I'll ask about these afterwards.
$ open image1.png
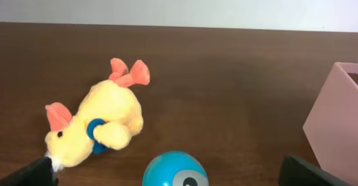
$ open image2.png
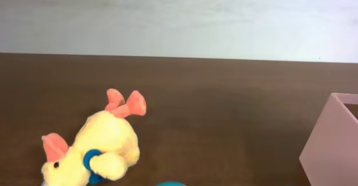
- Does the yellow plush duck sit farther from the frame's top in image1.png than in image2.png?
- no
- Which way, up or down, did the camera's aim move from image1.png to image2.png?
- up
